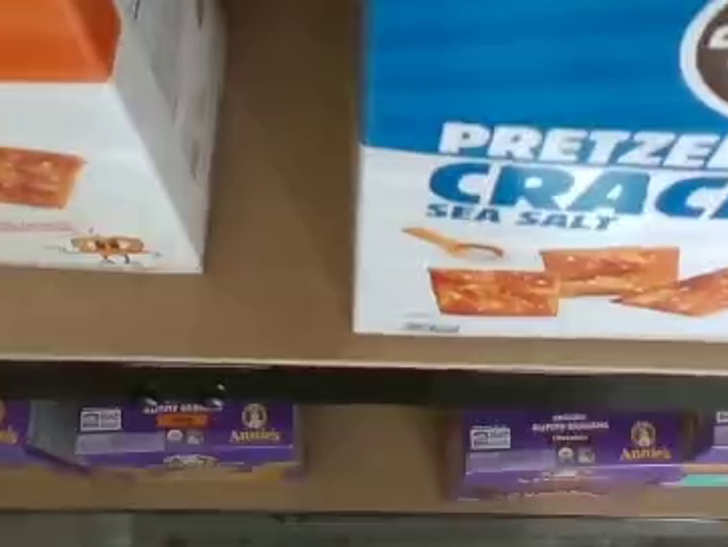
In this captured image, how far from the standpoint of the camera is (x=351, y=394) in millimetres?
372

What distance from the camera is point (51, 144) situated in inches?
9.29

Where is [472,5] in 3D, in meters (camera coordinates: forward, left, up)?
(0.155, -0.014, 0.034)

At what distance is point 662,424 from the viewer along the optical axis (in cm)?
78.0

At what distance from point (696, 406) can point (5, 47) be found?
0.256 meters

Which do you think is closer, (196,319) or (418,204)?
(418,204)

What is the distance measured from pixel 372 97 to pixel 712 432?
0.659m

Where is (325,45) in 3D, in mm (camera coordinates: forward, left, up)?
(350, 11, 66)

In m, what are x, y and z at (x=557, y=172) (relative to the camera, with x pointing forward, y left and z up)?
(0.206, -0.033, 0.017)

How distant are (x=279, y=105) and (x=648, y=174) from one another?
161mm

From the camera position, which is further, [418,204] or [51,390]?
[51,390]

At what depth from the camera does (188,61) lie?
27.8 cm

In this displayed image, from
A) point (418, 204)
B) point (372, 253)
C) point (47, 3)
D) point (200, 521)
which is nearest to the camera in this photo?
point (47, 3)

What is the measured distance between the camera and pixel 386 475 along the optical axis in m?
0.971

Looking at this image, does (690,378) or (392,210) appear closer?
(392,210)

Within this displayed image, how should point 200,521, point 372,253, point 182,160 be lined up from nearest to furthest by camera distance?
point 372,253 < point 182,160 < point 200,521

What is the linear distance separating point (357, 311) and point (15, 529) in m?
0.808

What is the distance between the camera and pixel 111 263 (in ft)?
1.057

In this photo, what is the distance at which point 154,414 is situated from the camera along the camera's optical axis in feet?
2.583

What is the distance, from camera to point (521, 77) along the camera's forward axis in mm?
173

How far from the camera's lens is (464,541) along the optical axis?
102.8 centimetres

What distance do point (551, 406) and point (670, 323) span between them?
0.256 feet

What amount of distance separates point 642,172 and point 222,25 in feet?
0.557
